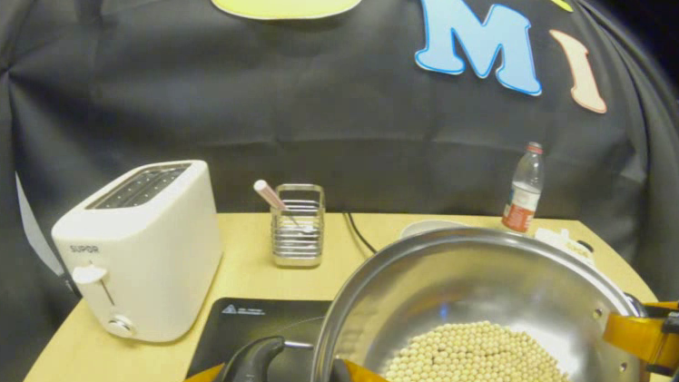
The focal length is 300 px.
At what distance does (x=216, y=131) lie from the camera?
1.711 ft

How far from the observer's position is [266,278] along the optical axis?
0.40m

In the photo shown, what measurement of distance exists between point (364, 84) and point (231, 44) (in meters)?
0.27

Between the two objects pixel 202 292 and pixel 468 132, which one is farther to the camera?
pixel 468 132

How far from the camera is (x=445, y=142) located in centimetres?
62.3

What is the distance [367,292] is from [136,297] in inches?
8.65

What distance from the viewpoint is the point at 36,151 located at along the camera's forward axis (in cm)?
39.0

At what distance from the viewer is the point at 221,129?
0.52 meters

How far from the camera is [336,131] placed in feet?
1.88

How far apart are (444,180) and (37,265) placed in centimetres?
101.3

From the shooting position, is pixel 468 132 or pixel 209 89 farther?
pixel 468 132

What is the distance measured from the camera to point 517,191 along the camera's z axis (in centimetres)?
52.6

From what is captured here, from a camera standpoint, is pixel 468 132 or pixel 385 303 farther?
pixel 468 132

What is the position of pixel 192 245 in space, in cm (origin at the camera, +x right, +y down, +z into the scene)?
(-17.2, 7.0, 30.6)

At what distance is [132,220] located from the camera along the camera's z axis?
207 mm

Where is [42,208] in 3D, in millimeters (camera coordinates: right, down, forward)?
(-727, 2, 441)

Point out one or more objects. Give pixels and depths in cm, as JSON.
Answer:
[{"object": "induction cooktop", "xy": [241, 321], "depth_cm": 24.6}, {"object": "toaster", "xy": [142, 249], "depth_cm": 20.6}]

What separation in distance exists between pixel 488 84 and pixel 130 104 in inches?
30.81
